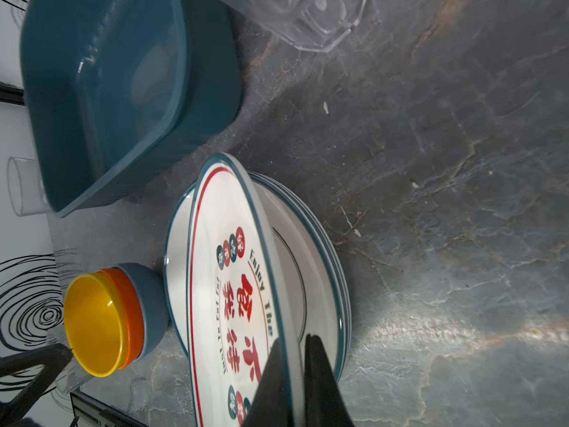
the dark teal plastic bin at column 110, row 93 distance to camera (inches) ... 14.1
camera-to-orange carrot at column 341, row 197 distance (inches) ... Not in this picture.
